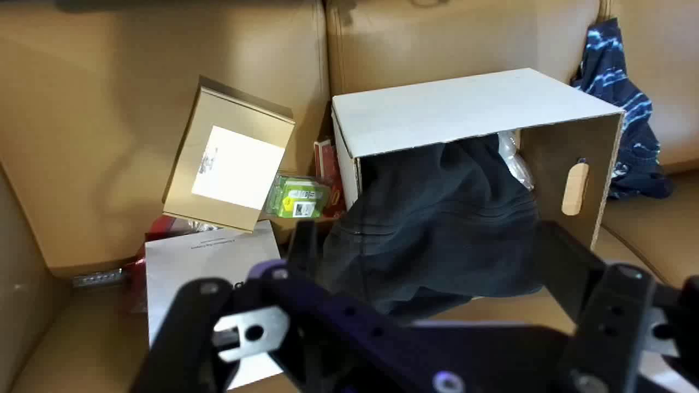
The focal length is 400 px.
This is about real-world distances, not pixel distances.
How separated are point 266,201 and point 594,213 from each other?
1.916 feet

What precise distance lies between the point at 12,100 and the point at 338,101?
1.743ft

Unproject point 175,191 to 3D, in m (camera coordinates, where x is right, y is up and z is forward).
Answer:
(-0.308, 0.011, 0.698)

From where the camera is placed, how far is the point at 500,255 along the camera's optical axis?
2.134ft

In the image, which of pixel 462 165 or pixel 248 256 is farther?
pixel 248 256

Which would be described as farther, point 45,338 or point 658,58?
point 658,58

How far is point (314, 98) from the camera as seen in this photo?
759mm

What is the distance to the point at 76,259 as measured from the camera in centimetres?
76.8

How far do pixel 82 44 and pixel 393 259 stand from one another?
1.971 feet

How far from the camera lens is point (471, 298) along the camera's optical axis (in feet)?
2.305

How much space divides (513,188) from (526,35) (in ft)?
1.203

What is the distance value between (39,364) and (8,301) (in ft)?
0.381

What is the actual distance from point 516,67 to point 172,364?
88.7 centimetres

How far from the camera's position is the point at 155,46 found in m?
0.665

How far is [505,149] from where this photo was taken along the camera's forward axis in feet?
2.377

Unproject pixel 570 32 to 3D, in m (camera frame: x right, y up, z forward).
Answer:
(0.452, 0.343, 0.828)

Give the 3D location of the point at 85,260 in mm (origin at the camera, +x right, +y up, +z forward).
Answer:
(-514, -120, 773)

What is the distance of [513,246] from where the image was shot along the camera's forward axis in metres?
0.655

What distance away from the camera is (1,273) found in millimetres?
645

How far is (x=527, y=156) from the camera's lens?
2.727 ft
